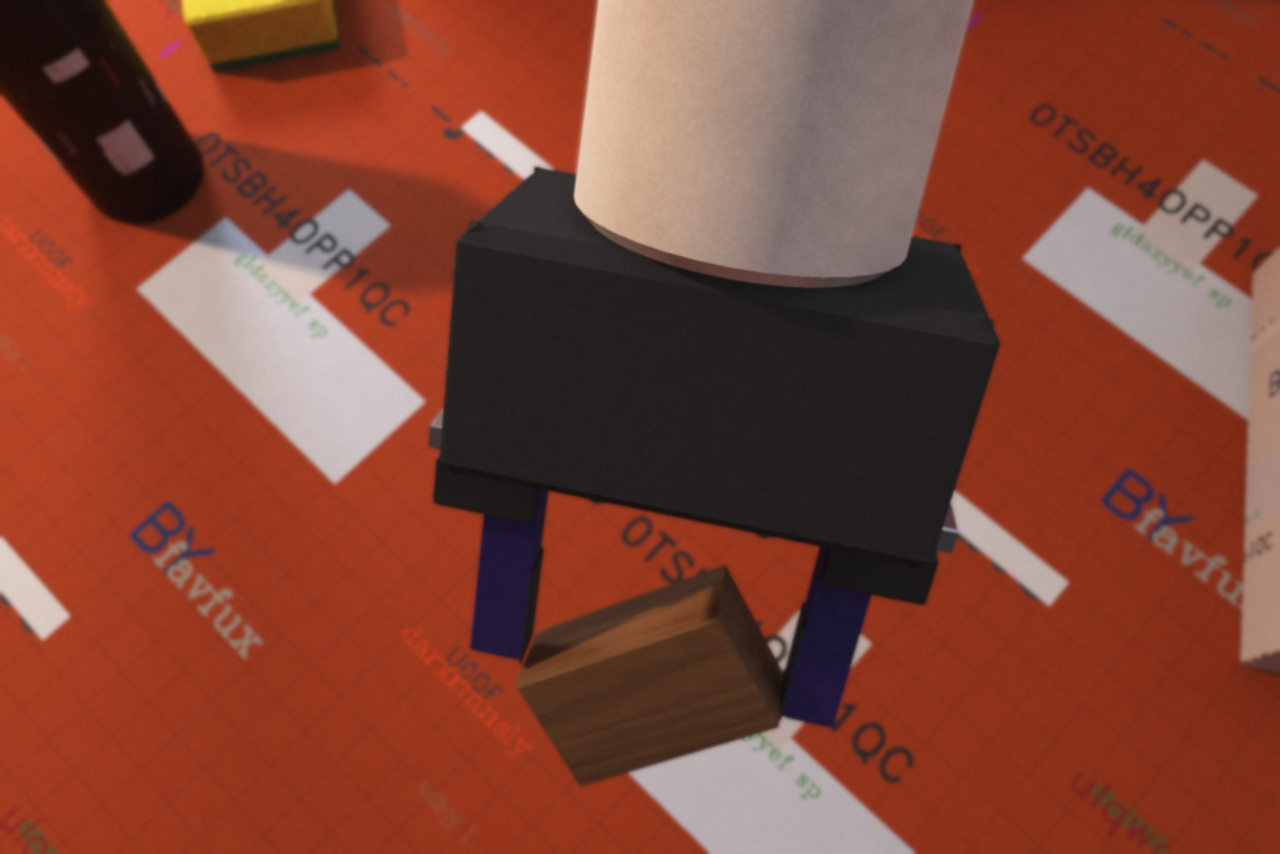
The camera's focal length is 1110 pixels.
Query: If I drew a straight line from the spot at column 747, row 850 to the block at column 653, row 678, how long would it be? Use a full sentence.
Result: A string stretched from the spot at column 747, row 850 to the block at column 653, row 678 would measure 22.8 centimetres.
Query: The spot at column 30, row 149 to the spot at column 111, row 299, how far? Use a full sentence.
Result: From the spot at column 30, row 149 to the spot at column 111, row 299 it is 10.8 centimetres.
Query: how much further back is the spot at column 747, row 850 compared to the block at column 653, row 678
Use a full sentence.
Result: The spot at column 747, row 850 is farther from the camera than the block at column 653, row 678 by 19.4 centimetres.
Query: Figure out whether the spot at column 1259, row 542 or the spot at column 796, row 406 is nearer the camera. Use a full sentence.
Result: Of the spot at column 796, row 406 and the spot at column 1259, row 542, the one in front from the camera's view is the spot at column 796, row 406.
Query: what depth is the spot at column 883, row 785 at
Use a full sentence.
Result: The spot at column 883, row 785 appears at a camera distance of 45.5 centimetres.
